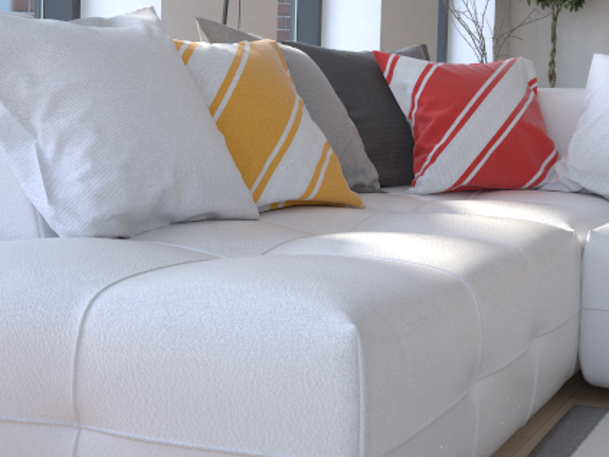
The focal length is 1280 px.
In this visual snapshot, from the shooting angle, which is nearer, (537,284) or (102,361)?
(102,361)

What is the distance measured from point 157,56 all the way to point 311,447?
3.59ft

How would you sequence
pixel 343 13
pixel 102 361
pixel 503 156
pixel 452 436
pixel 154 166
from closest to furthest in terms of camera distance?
pixel 102 361 < pixel 452 436 < pixel 154 166 < pixel 503 156 < pixel 343 13

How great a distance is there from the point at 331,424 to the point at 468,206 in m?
1.48

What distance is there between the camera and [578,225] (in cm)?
290

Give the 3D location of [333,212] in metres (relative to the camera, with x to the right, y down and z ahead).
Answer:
(0.06, -0.03, 2.76)

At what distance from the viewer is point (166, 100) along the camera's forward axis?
2412 millimetres

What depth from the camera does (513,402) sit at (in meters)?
2.27

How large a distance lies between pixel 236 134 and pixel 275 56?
1.13ft

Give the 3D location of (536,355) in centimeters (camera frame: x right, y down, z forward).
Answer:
(44, 24, 243)

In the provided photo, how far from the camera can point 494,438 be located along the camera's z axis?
2.19m

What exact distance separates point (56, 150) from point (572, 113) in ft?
6.13

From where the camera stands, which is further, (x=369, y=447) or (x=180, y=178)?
(x=180, y=178)

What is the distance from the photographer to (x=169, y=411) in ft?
5.52

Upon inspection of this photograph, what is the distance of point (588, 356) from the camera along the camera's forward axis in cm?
282

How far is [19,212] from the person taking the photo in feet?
7.84

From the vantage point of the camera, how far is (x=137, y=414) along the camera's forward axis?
1.70 metres

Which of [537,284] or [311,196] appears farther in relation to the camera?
[311,196]

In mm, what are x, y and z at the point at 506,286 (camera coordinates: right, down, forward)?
(351, 101, 2210)

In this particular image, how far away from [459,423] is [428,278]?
225mm

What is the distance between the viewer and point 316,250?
2189 mm

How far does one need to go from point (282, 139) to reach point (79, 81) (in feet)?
1.87

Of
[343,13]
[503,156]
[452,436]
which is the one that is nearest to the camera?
[452,436]
